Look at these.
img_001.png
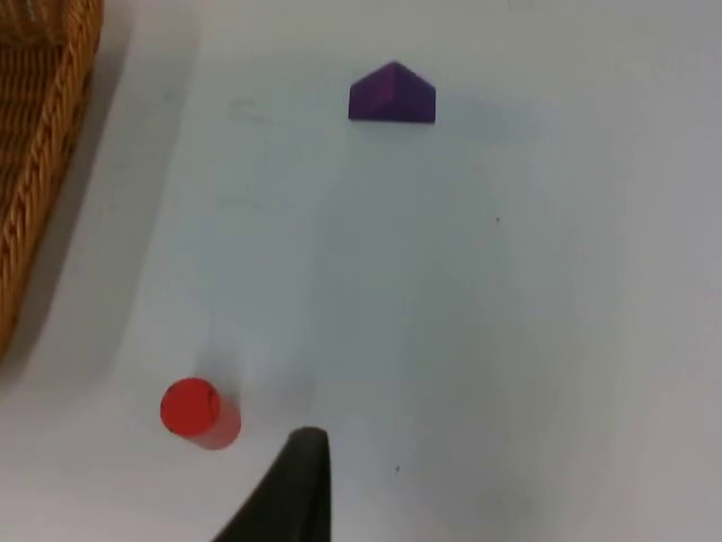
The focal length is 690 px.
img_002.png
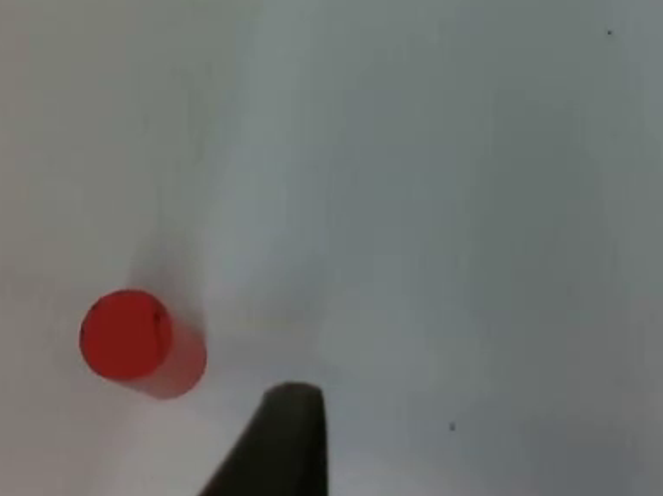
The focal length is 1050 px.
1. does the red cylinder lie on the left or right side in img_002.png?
Left
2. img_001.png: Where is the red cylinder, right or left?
Left
